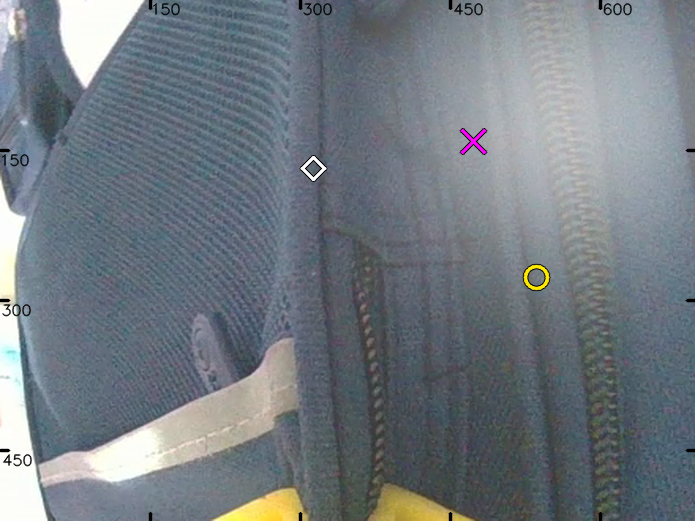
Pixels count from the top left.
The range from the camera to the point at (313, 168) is 8.4 cm.
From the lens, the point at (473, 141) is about 9.9 cm away.
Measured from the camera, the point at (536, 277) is 9.8 cm away.
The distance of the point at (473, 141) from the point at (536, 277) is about 2.4 cm.
